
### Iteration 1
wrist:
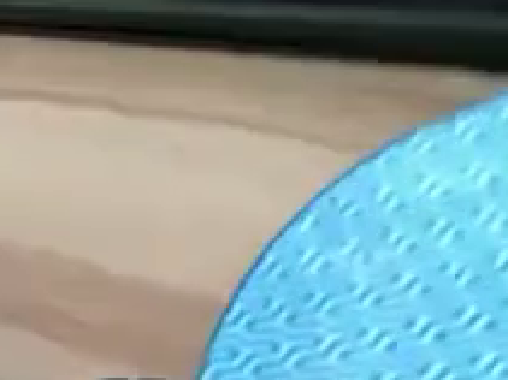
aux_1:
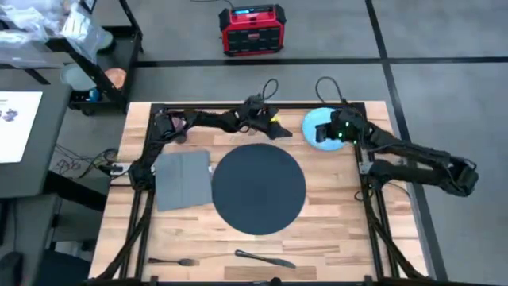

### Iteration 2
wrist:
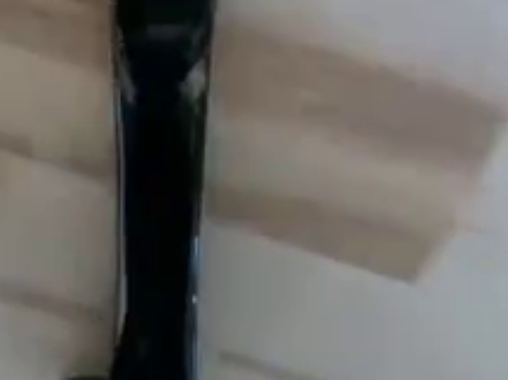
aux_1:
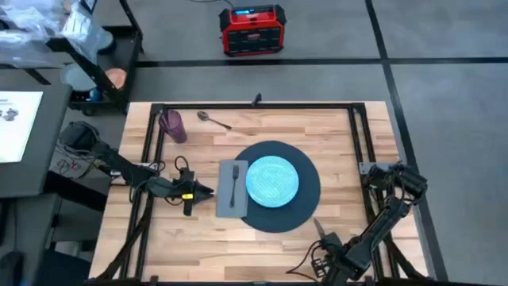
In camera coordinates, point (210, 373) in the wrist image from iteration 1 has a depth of 0.220 metres.
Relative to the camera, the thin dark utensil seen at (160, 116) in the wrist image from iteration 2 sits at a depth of 0.095 metres.
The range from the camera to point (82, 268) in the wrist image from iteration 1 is 0.270 metres.
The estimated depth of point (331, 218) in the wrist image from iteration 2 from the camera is 0.106 metres.
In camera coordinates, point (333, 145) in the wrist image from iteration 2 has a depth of 0.103 metres.
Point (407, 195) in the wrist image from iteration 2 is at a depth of 0.108 metres.
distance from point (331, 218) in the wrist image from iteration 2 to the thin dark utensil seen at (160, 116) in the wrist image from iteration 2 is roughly 0.027 metres
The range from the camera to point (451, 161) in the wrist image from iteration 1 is 0.248 metres.
